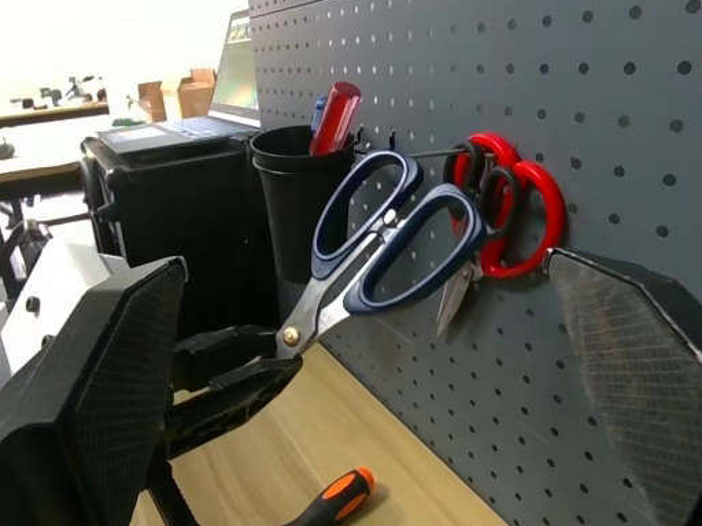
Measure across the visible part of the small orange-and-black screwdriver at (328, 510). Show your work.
Physical size ≈ 2.6 cm
Edges: (317, 494), (339, 524)
Apparent size = √((339 - 317)² + (524 - 494)²) = 37 px
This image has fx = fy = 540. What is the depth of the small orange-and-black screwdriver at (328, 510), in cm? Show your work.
Distance = focal length × physical size / apparent size = 540 × 2.6 / 37 = 37.9 cm
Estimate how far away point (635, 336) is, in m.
0.079
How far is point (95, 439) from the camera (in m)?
0.067
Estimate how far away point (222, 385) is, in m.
0.248
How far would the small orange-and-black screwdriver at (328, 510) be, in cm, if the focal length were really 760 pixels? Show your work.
Distance = focal length × physical size / apparent size = 760 × 2.6 / 37 = 53.4 cm
